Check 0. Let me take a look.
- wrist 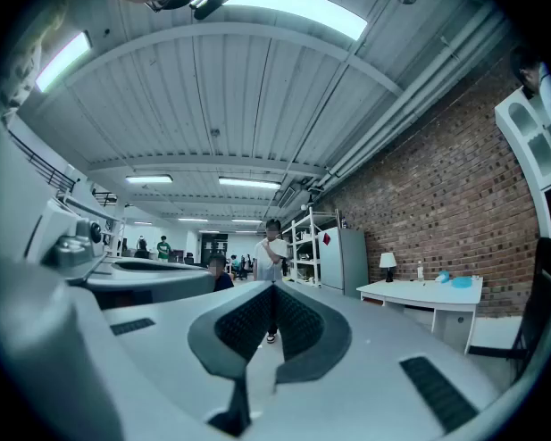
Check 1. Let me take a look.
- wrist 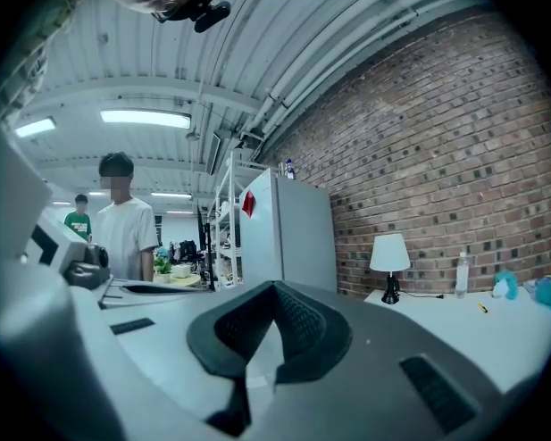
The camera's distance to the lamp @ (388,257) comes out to 52 centimetres.
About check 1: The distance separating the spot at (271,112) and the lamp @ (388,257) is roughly 182 centimetres.
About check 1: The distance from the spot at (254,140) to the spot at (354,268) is 199 centimetres.
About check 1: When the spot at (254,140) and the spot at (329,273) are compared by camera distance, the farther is the spot at (254,140).
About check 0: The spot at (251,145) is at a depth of 206 centimetres.
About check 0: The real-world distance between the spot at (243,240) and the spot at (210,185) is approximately 261 centimetres.
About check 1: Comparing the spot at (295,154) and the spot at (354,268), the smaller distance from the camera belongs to the spot at (354,268).
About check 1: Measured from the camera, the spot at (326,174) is 109 centimetres away.
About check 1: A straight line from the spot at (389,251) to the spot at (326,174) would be 79 centimetres long.
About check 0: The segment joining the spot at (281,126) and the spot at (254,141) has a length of 52 centimetres.
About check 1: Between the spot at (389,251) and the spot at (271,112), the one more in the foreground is the spot at (389,251).
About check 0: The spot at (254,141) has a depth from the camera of 197 centimetres.
